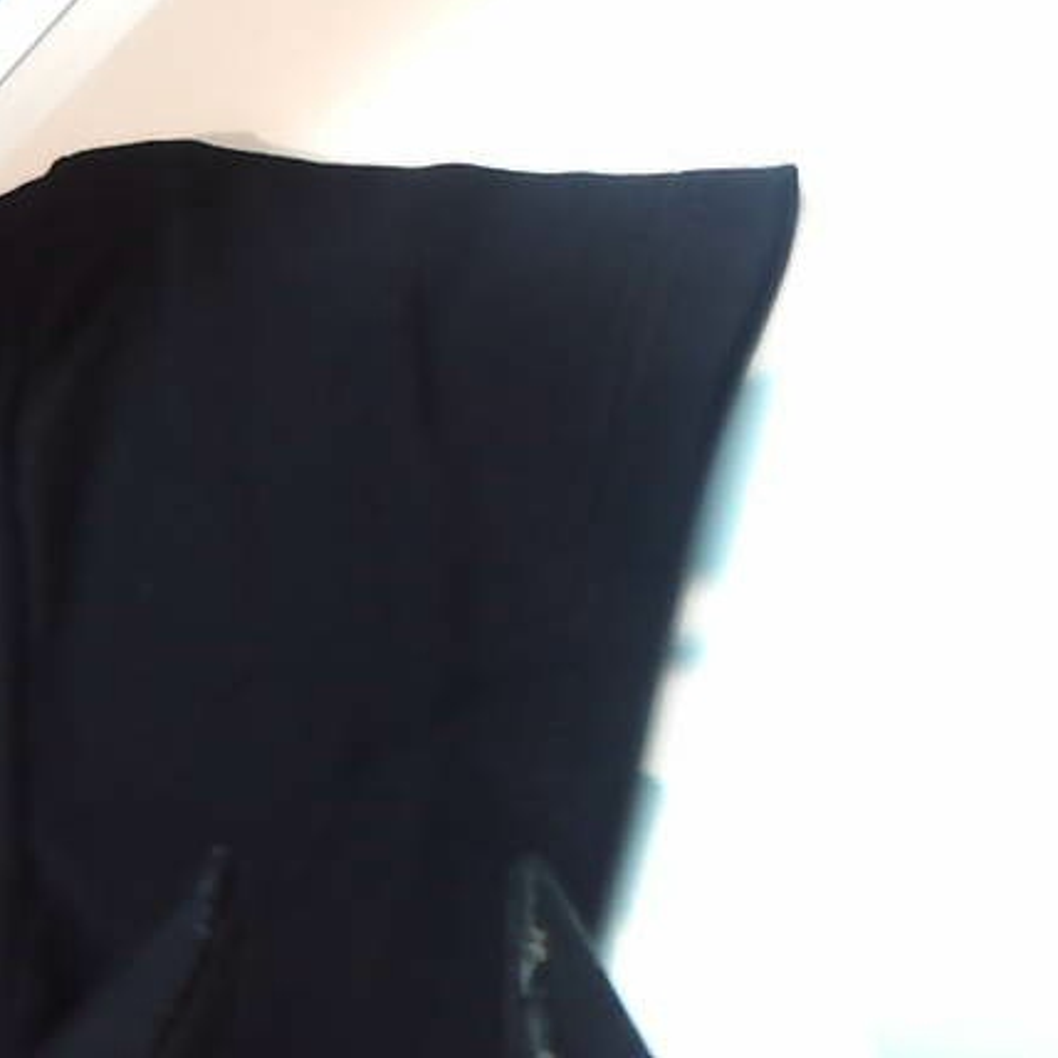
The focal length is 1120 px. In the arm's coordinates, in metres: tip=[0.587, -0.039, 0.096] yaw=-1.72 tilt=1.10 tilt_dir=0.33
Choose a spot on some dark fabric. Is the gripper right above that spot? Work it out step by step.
Dark fabric: at (231, 500)
Where the gripper would land: (696, 902)
Error right in the image: about -0.092 m
Error up in the image: about 0.067 m
Image right, in the arm's axes = (cos(yaw), sin(yaw)) = (cos(-1.72), sin(-1.72)) = (-0.149, -0.989)
Image up, in the arm's axes = (-sin(yaw), cos(yaw)) = (0.989, -0.149)
Move = error right * image right + error up * image up = -0.092 * (-0.149, -0.989) + 0.067 * (0.989, -0.149) = (0.080, 0.081) m
Target = tip + move = (0.587, -0.039) + (0.080, 0.081) = (0.667, 0.042) m
Distance to move = sqrt(0.080^2 + 0.081^2) = 0.114 m
Lined up (within 0.02 m)? 0.114 >= 0.02, so no
